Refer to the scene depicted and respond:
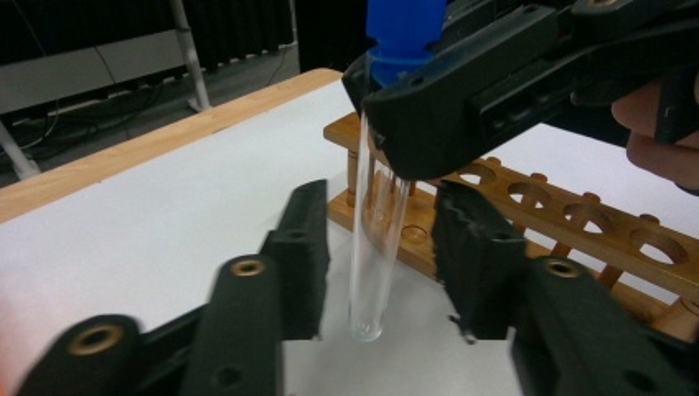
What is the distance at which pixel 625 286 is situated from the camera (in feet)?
0.780

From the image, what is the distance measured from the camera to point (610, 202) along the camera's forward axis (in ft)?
1.063

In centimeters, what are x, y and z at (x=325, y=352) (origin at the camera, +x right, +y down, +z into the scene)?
(-1.5, 9.2, 21.5)

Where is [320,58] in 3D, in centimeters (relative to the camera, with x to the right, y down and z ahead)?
(-11.9, -57.0, 145.4)

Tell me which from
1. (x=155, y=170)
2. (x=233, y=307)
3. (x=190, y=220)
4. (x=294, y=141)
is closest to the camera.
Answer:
(x=233, y=307)

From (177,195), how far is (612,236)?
32.4 centimetres

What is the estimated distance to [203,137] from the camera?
0.404 metres

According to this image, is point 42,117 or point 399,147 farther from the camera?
point 42,117

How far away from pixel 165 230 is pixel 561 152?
398 millimetres

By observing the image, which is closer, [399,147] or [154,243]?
[399,147]

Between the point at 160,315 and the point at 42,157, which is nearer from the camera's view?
the point at 160,315

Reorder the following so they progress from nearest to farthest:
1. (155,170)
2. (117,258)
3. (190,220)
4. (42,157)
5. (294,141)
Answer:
(117,258) < (190,220) < (155,170) < (294,141) < (42,157)

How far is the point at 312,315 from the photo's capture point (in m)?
0.084

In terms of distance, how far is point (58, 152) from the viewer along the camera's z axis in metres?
1.516

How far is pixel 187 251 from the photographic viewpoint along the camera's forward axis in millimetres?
274

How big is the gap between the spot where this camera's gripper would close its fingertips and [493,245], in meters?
0.045

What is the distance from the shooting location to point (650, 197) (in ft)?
1.082

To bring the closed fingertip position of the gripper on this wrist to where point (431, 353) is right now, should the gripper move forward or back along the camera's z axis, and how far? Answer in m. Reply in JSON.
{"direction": "forward", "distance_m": 0.101}

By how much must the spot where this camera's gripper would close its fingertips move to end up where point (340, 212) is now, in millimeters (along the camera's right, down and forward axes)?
(-17, 3, 176)

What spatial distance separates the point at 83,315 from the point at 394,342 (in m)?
0.202

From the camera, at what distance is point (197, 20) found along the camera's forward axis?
2005 mm

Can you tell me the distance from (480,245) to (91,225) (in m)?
0.328

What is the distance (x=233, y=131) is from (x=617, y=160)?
421 mm

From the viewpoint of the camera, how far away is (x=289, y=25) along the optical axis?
2477 mm

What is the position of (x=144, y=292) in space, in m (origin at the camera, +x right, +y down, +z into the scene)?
(-0.142, 0.065, 0.245)

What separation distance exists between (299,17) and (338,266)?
1355mm

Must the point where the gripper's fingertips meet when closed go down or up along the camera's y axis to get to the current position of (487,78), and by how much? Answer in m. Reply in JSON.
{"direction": "up", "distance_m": 0.033}
